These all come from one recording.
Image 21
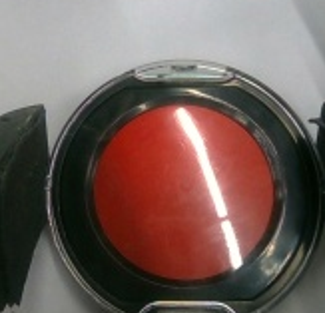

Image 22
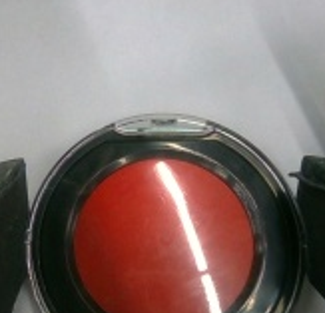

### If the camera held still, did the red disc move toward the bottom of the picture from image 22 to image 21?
no

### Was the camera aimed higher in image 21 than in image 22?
no

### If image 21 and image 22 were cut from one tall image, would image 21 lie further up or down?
down

